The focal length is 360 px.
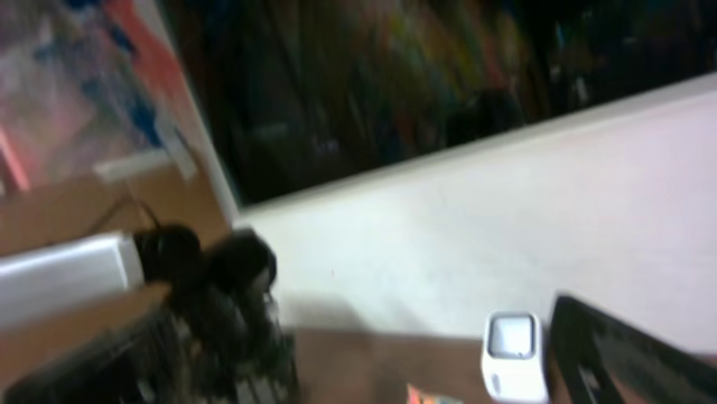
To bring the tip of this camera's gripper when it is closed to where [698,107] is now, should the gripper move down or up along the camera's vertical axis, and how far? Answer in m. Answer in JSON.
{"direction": "up", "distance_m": 0.148}

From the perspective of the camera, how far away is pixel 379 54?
0.86 meters

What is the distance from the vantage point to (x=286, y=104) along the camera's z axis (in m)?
1.04

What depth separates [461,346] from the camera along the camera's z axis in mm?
725

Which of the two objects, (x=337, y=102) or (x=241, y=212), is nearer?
(x=337, y=102)

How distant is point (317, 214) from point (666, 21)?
2.409 ft

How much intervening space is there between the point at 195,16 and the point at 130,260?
1040mm

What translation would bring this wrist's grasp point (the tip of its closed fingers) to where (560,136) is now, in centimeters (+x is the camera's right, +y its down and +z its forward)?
(30.3, -12.9, 43.8)

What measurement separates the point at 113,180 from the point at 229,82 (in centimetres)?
44.2

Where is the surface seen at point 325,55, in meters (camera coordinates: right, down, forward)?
(-0.076, -0.372, 0.934)

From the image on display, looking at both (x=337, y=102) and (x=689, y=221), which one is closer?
(x=689, y=221)

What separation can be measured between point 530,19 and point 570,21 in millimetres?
68

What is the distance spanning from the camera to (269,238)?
3.384 ft

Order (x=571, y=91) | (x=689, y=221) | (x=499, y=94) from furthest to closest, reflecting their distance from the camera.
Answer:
(x=499, y=94)
(x=571, y=91)
(x=689, y=221)

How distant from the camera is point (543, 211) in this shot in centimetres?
57.7

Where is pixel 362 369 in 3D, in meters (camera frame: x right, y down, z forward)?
(0.016, 0.361, 0.772)

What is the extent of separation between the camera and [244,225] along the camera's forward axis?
42.88 inches

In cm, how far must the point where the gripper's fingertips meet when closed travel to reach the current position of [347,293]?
84.1

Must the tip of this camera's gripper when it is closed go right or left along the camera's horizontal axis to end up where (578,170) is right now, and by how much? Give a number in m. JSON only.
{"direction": "right", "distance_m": 0.328}

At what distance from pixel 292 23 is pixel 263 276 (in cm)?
75.9

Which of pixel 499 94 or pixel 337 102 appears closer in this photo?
pixel 499 94

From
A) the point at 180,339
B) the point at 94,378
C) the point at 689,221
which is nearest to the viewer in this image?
the point at 94,378

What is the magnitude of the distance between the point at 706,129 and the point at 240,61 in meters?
1.07

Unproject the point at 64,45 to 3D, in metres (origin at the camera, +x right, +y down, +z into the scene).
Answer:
(-0.765, -0.407, 0.947)

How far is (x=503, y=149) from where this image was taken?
588mm

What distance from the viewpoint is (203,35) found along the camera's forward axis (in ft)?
3.75

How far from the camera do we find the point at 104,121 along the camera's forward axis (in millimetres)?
979
